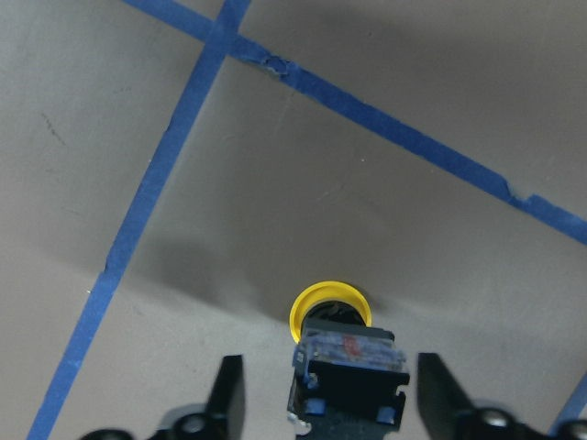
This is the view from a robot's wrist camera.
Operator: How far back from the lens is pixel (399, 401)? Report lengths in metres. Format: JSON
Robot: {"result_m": 0.150}
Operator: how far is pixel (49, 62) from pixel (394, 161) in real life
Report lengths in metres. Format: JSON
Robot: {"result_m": 0.154}
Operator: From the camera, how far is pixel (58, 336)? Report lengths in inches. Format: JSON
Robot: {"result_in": 7.9}
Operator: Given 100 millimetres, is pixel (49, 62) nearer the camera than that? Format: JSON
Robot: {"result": false}
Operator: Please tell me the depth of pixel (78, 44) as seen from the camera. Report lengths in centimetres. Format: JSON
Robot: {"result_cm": 17.9}
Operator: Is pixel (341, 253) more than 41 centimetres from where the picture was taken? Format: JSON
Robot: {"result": false}
